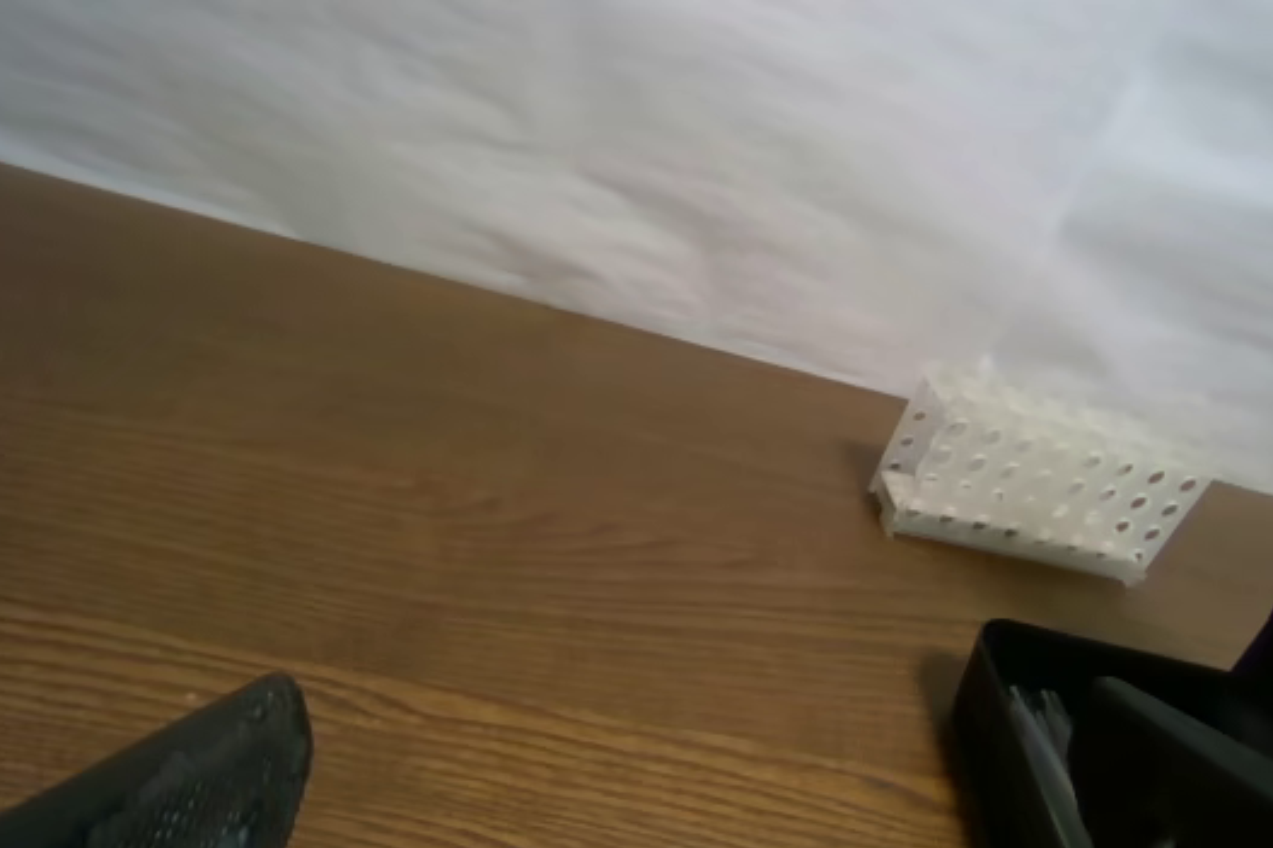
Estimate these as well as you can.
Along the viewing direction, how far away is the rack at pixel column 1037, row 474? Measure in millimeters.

Roughly 471 mm from the viewpoint.

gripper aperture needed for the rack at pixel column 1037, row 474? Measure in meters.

Maybe 0.102 m.

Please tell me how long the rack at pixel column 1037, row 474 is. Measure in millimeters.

I make the rack at pixel column 1037, row 474 about 192 mm.

